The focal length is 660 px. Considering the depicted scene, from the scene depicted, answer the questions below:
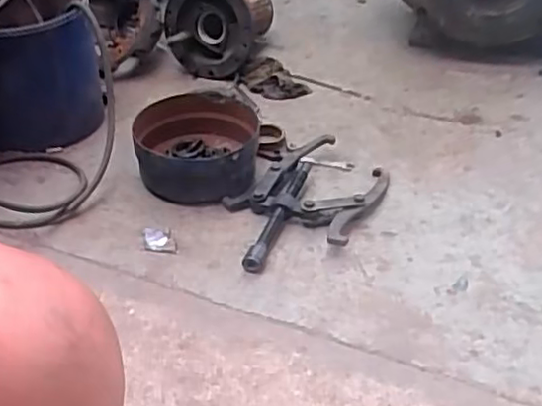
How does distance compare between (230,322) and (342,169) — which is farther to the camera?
(342,169)

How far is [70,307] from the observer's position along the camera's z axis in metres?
0.339

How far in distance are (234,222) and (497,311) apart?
0.494m

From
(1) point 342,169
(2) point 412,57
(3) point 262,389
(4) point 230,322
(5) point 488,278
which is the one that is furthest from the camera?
(2) point 412,57

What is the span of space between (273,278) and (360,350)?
209mm

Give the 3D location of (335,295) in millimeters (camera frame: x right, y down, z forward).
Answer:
(109, 159, 1122)

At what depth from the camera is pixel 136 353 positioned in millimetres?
1019

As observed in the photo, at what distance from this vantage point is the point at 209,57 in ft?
5.703

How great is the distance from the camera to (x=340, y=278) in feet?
3.812

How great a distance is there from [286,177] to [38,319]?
104.6cm

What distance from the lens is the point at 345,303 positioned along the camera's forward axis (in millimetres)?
1111

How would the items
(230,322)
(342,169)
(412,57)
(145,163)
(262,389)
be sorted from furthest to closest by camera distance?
(412,57), (342,169), (145,163), (230,322), (262,389)

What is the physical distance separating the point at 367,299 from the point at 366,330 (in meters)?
0.070

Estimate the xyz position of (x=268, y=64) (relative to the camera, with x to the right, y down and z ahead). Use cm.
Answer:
(-0.8, -35.2, 170.1)

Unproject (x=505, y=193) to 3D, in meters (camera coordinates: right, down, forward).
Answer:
(0.465, -0.018, 1.356)

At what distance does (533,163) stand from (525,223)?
201 millimetres

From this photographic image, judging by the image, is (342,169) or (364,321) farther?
(342,169)

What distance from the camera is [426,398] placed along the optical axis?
961 millimetres

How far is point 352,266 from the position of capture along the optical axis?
3.903 ft

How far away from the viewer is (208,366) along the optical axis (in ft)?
3.255

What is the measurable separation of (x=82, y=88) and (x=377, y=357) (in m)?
0.863

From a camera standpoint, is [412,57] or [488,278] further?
[412,57]

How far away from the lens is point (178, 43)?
1757mm
